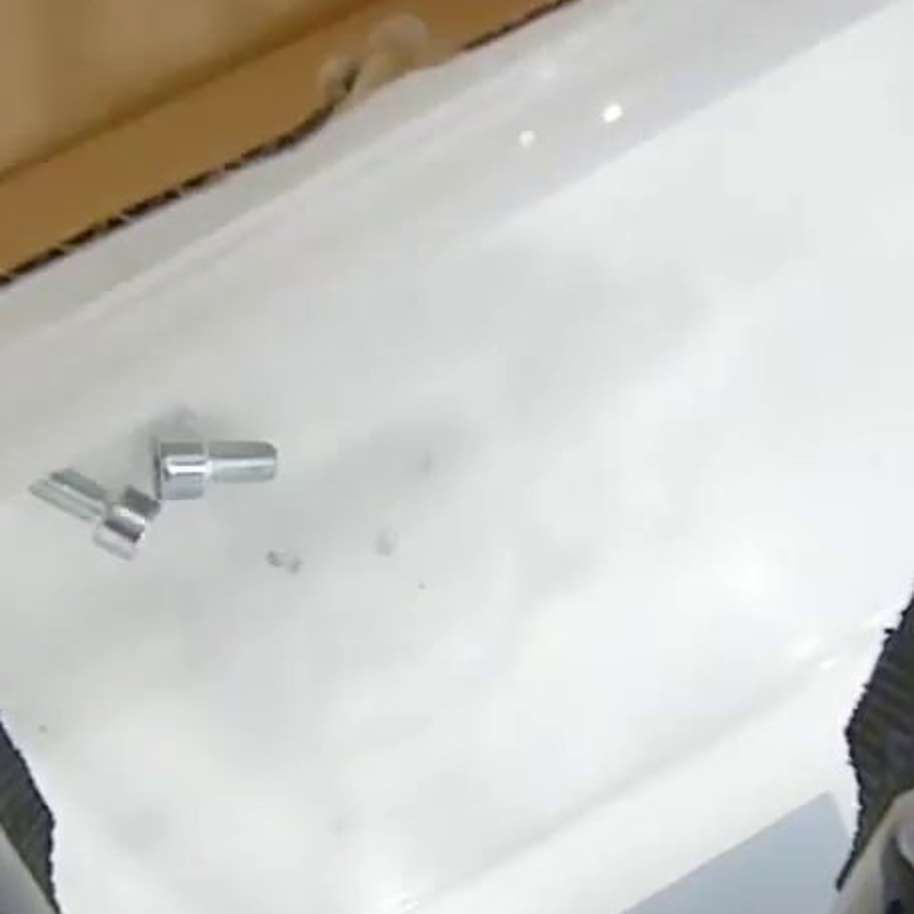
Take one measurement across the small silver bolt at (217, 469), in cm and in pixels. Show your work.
Actual size ≈ 2.3 cm
Edges: (153, 469), (278, 469)
Apparent size = 278 - 153 = 125 px
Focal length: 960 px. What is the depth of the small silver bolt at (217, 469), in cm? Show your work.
Depth = focal length × actual size / apparent size = 960 × 2.3 / 125 = 17.7 cm
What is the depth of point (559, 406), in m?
0.20
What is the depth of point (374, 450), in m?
0.19
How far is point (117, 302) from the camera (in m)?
0.16
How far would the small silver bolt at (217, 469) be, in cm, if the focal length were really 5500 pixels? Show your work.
Depth = focal length × actual size / apparent size = 5500 × 2.3 / 125 = 101.2 cm
